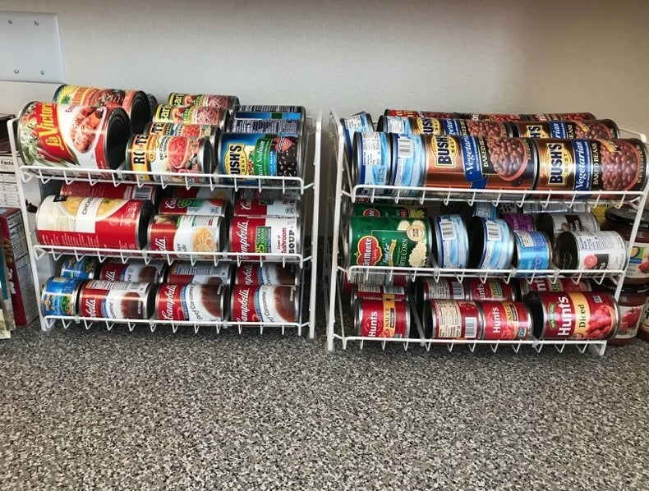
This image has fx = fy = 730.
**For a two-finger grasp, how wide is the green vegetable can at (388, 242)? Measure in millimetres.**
Just about 62 millimetres.

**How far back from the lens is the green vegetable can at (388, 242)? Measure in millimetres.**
The green vegetable can at (388, 242) sits about 931 millimetres away.

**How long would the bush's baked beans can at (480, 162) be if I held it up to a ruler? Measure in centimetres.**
13.5 centimetres or so.

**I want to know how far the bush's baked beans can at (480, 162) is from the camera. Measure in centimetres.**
About 89.4 centimetres.

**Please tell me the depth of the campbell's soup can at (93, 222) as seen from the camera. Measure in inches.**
About 37.7 inches from the camera.

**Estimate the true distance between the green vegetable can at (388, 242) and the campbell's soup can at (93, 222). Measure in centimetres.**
They're about 38.7 centimetres apart.

